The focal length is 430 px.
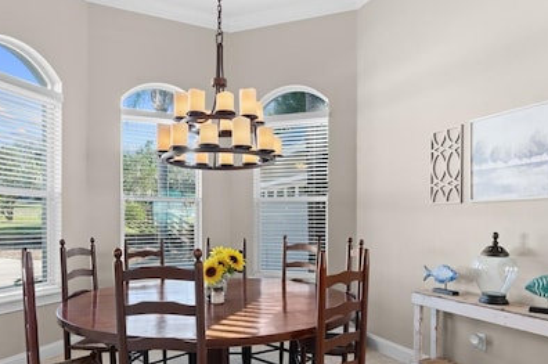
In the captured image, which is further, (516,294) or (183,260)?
(183,260)

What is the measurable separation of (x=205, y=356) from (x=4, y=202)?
2.82 m

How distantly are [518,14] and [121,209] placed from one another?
3.87m

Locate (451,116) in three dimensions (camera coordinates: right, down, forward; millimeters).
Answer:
(1414, -503, 3551)

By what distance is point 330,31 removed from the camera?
15.8ft

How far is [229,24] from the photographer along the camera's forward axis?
17.0 feet

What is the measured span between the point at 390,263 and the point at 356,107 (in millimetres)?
1673

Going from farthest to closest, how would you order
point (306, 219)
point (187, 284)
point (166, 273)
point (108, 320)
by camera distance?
point (306, 219) > point (187, 284) > point (108, 320) > point (166, 273)

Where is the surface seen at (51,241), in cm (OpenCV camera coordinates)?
(-212, 58, 406)

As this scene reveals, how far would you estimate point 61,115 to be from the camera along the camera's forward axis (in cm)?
420

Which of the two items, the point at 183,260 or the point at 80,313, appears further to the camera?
the point at 183,260

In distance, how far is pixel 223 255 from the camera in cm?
260

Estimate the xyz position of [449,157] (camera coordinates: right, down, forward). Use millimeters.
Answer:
(1394, -185, 3520)

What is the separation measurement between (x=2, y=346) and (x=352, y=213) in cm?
344

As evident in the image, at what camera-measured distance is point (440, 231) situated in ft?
11.7

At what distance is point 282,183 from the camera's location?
16.3ft

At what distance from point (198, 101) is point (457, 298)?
2242 mm

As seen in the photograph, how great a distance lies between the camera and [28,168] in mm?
3908

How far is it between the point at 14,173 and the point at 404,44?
12.0 feet

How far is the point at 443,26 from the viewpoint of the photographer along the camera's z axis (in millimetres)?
3708

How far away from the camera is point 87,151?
4.46m

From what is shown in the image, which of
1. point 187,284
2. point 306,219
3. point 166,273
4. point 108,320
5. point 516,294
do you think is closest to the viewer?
point 166,273
